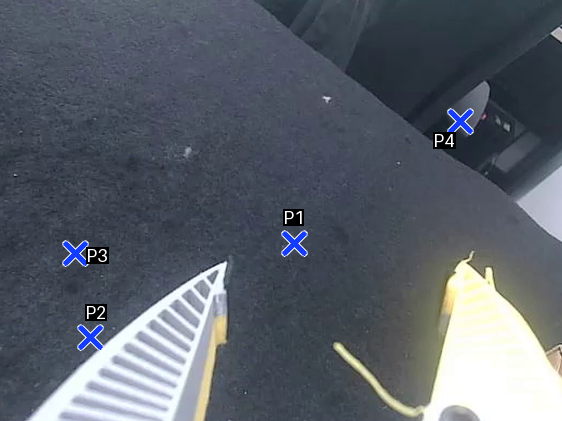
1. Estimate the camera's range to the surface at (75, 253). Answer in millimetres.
203 mm
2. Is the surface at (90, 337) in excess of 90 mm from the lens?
yes
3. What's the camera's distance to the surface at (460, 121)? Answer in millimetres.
802 mm
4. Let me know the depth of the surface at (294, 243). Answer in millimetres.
265 mm
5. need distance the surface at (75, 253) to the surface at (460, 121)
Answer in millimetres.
728 mm
